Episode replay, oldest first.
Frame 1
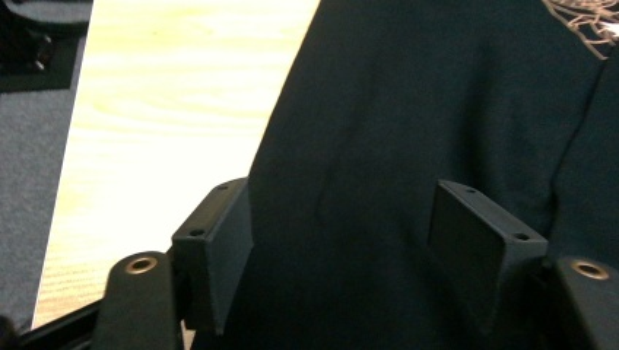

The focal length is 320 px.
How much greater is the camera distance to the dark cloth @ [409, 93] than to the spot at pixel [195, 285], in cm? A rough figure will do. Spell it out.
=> Ten centimetres.
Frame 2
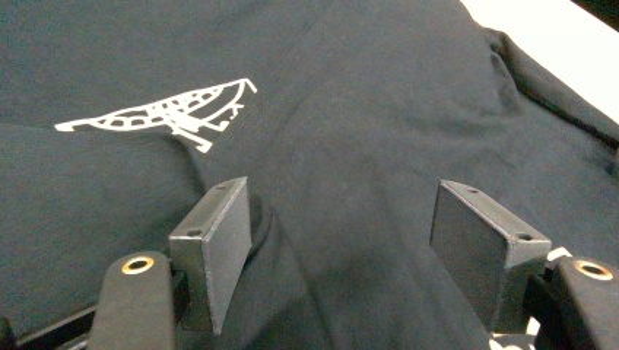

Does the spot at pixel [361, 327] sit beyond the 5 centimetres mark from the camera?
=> Yes.
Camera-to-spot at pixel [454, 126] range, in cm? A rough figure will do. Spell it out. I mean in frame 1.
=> Fifteen centimetres.
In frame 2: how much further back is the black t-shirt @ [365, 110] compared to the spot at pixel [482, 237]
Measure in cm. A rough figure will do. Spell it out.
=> Nine centimetres.
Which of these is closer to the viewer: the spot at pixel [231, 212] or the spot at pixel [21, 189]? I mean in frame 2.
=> The spot at pixel [231, 212].
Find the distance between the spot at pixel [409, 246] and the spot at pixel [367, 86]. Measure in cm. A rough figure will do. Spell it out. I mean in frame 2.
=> Nine centimetres.
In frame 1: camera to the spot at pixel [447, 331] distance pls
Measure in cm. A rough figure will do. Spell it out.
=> Eleven centimetres.
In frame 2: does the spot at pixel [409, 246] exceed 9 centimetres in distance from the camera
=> Yes.
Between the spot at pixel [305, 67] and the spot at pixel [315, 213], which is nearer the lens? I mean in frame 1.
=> The spot at pixel [315, 213].
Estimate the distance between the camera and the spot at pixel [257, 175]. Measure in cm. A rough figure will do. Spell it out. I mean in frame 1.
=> Thirteen centimetres.
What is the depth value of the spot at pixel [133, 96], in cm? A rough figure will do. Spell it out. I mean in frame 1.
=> Fifteen centimetres.
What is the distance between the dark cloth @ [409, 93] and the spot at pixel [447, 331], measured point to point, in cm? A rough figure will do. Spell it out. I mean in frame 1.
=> Eleven centimetres.
